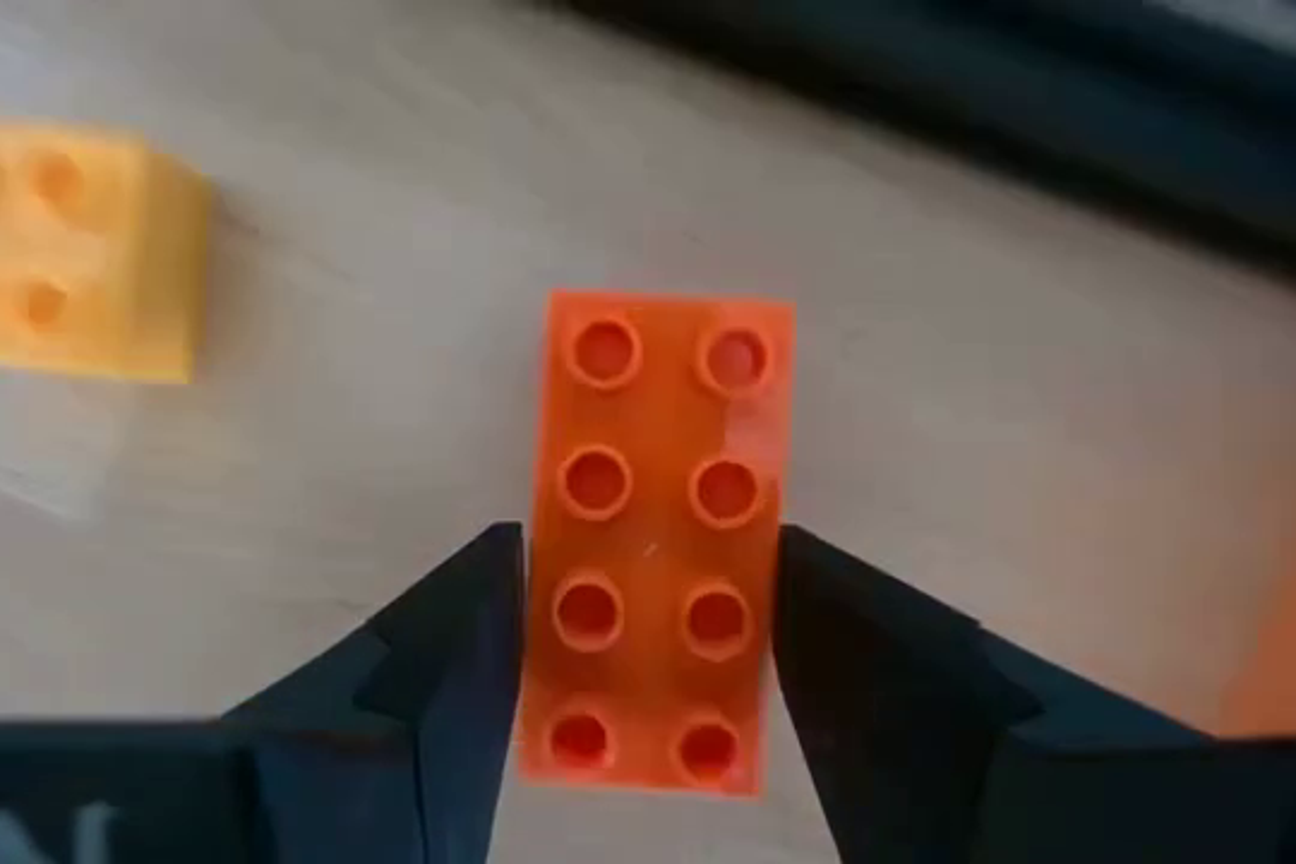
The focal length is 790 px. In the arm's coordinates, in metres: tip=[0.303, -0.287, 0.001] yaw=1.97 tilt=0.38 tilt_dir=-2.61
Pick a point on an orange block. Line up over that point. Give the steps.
Orange block: pixel (666, 423)
Spot straight below the gripper: (644, 564)
Gap right in the picture ≈ 0.001 m
Gap up in the picture ≈ 0.019 m
Picture right, in the arm's axes = (cos(yaw), sin(yaw)) = (cos(1.97), sin(1.97)) = (-0.389, 0.921)
Picture up, in the arm's axes = (-sin(yaw), cos(yaw)) = (-0.921, -0.389)
Move = gap right × picture right + gap up × picture up = 0.001 × (-0.389, 0.921) + 0.019 × (-0.921, -0.389) = (-0.018, -0.006) m
Target = tip + move = (0.303, -0.287) + (-0.018, -0.006) = (0.285, -0.293) m
Distance to move = √((-0.018)² + (-0.006)²) = 0.019 m
Lined up before moving (within 0.02 m)? 0.019 < 0.02, so yes
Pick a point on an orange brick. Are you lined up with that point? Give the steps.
Orange brick: pixel (46, 265)
Spot straight below the gripper: (644, 564)
Gap right in the picture ≈ -0.082 m
Gap up in the picture ≈ 0.041 m
Picture right, in the arm's axes = (cos(yaw), sin(yaw)) = (cos(1.97), sin(1.97)) = (-0.389, 0.921)
Picture up, in the arm's axes = (-sin(yaw), cos(yaw)) = (-0.921, -0.389)
Move = gap right × picture right + gap up × picture up = -0.082 × (-0.389, 0.921) + 0.041 × (-0.921, -0.389) = (-0.006, -0.091) m
Target = tip + move = (0.303, -0.287) + (-0.006, -0.091) = (0.297, -0.378) m
Distance to move = √((-0.006)² + (-0.091)²) = 0.091 m
Lined up (within 0.02 m)? 0.091 ≥ 0.02, so no
